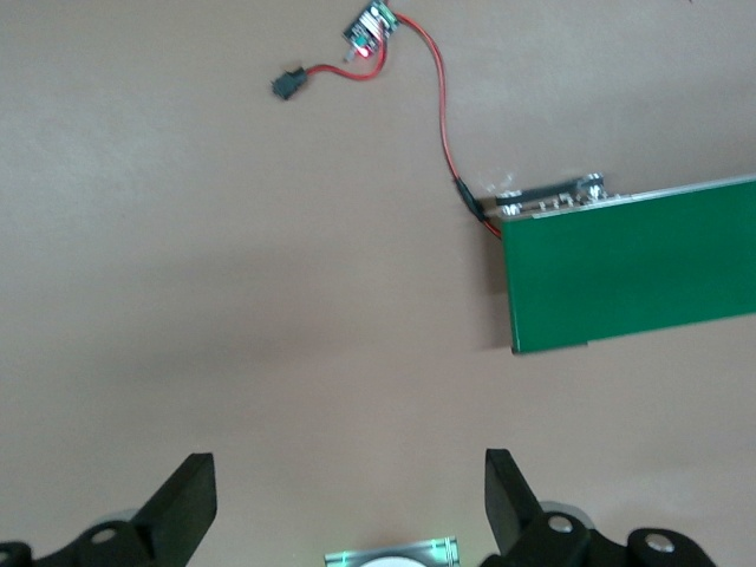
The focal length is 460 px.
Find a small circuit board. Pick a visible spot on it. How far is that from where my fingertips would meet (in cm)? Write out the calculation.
Where the fingertips would meet: at (353, 461), depth ≈ 16.4 cm
Small circuit board: at (363, 34), depth ≈ 47.1 cm
Forward = object depth - fingertip depth = 47.1 - 16.4 = 30.7 cm
Right of the fingertips ≈ -0.9 cm
Down from the fingertips ≈ -32.5 cm
Distance = √(forward² + right² + down²) = √(30.7² + (-0.9)² + (-32.5)²) = 44.7 cm
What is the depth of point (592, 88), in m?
0.496
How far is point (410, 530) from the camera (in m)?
0.661
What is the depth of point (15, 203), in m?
0.518
